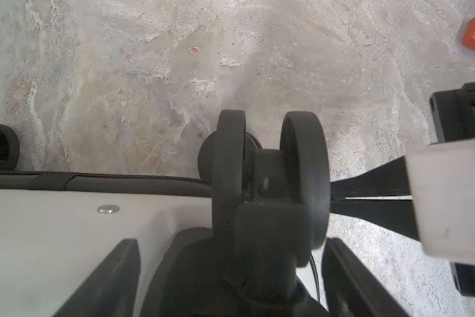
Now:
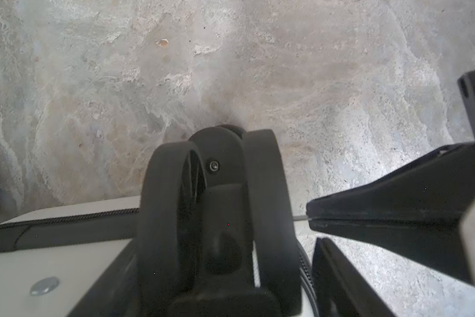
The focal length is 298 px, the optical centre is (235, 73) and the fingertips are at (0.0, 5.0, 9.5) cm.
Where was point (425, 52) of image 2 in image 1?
[419, 99]
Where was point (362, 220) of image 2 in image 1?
[361, 200]
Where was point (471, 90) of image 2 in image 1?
[435, 104]
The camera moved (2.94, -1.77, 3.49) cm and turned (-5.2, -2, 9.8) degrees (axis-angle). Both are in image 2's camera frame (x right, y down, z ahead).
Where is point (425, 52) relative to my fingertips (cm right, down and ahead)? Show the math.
Same point in image 1: (419, 99)
Lens distortion: small, but non-square pixels can throw off triangulation
Depth: about 26.4 cm
Right of the camera = (x - centre x) * depth / focal length = (425 - 235) * 26.4 / 298 = 16.8 cm
Down from the camera = (y - centre y) * depth / focal length = (52 - 73) * 26.4 / 298 = -1.9 cm
From the fingertips = (right, down, depth) - fingertips = (16.8, -1.9, 26.4) - (0.0, 5.0, 9.5) = (16.8, -6.9, 16.9) cm
Would the fingertips close on that exact spot? no
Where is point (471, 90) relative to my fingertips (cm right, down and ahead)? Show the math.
Same point in image 1: (435, 104)
Lens distortion: small, but non-square pixels can throw off triangulation
Depth: about 10.8 cm
Right of the camera = (x - centre x) * depth / focal length = (471 - 235) * 10.8 / 298 = 8.6 cm
Down from the camera = (y - centre y) * depth / focal length = (90 - 73) * 10.8 / 298 = 0.6 cm
From the fingertips = (right, down, depth) - fingertips = (8.6, 0.6, 10.8) - (0.0, 5.0, 9.5) = (8.6, -4.4, 1.3) cm
Would the fingertips close on that exact spot? no
